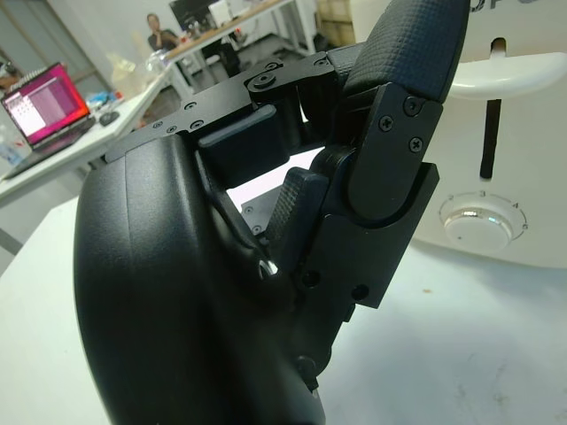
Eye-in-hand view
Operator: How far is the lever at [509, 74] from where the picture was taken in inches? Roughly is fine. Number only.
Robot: 3
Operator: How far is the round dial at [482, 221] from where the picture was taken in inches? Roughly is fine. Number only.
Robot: 5
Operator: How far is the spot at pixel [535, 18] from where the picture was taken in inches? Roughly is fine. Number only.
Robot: 3
